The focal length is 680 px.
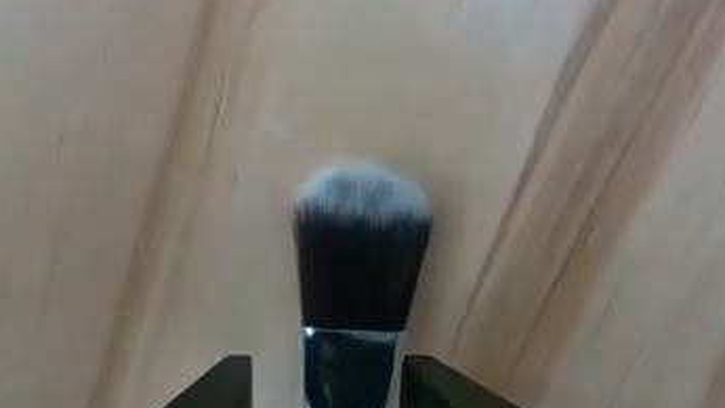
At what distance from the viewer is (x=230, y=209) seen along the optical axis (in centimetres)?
11.0

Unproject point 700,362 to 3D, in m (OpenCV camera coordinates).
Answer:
(0.058, 0.028, 0.124)

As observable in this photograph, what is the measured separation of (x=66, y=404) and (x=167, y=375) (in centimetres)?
1.9

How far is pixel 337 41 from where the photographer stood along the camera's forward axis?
108mm

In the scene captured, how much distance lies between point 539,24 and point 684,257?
46 mm

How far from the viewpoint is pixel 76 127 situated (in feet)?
0.34

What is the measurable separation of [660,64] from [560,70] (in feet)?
0.05

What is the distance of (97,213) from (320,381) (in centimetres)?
4.5

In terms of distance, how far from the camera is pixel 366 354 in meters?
0.11

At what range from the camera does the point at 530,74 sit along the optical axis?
0.11 meters

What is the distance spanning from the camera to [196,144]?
107 mm

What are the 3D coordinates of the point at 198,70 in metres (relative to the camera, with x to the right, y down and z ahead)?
(-0.026, -0.021, 0.106)

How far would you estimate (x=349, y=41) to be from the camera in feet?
0.35

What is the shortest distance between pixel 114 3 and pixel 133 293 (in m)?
0.05

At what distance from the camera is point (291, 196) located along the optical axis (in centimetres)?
11.1

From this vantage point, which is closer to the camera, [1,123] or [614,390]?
[1,123]

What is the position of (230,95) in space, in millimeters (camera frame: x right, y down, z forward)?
(-21, -17, 107)

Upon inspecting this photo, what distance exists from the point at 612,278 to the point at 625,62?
35mm

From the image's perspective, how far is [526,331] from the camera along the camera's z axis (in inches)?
4.71
